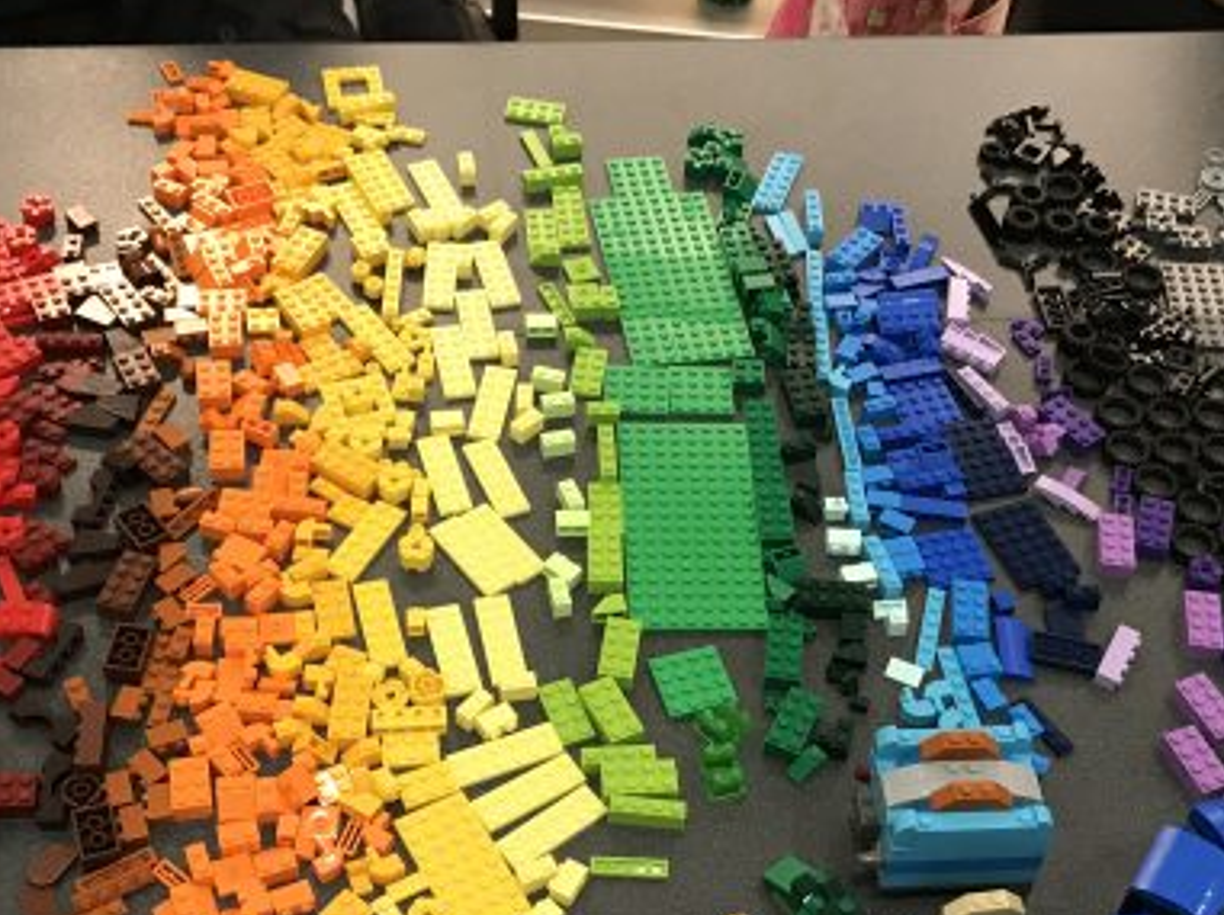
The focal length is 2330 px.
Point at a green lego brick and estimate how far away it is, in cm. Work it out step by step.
Pixel: (692, 528)
Endpoints: (676, 422), (708, 630)
Size in pixels = √((708 - 676)² + (630 - 422)²) = 210 px
Physical size ≈ 10.4 cm
Depth = focal length × physical size / size in pixels = 2330 × 10.4 / 210 = 115.4 cm
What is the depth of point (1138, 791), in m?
1.067
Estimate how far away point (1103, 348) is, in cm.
123.5
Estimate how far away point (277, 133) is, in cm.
130.8
